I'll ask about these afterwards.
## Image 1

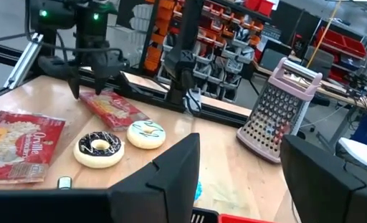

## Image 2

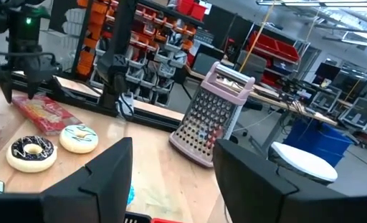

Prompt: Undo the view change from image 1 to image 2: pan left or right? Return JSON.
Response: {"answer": "left"}

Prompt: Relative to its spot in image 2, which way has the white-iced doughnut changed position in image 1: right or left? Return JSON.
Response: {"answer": "right"}

